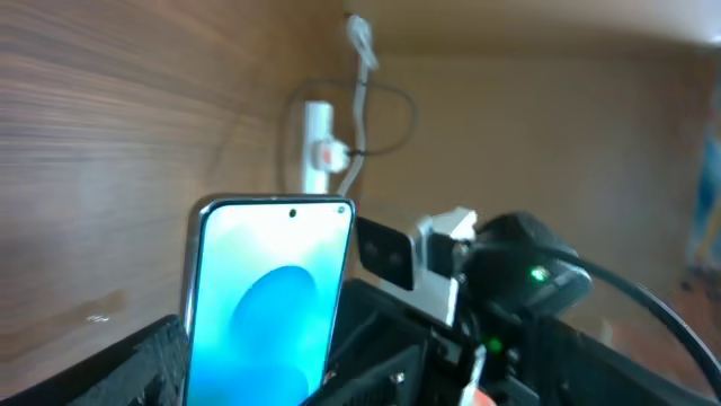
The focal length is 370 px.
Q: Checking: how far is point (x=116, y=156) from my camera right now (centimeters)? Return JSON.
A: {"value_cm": 23.9}
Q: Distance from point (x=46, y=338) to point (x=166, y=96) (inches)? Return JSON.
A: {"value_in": 6.9}
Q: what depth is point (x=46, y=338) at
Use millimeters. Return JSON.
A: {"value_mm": 206}
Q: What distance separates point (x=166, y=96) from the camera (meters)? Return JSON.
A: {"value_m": 0.276}
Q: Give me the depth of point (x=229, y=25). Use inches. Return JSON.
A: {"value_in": 13.4}
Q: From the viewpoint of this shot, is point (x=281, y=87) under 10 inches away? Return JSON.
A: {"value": false}
